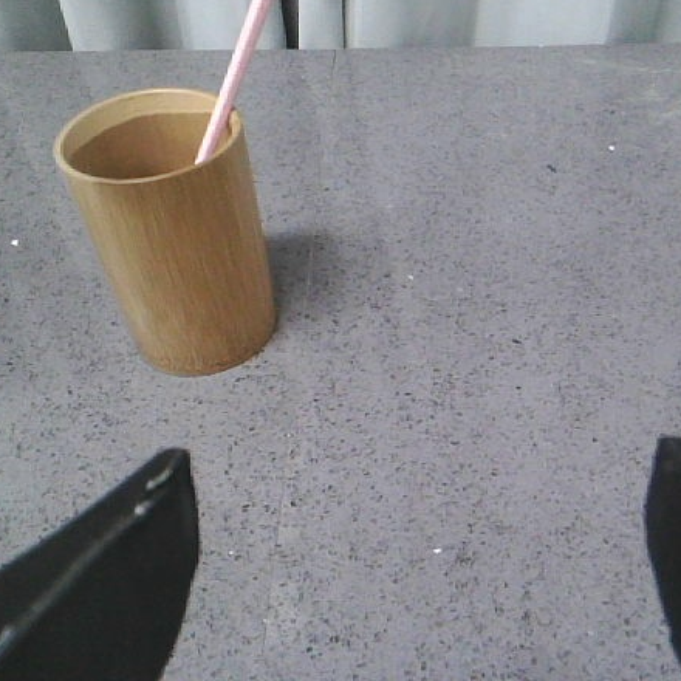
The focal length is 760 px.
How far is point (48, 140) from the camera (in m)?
0.57
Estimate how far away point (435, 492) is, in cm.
35.8
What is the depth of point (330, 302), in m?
0.45
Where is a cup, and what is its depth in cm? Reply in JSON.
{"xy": [172, 223], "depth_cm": 33.6}
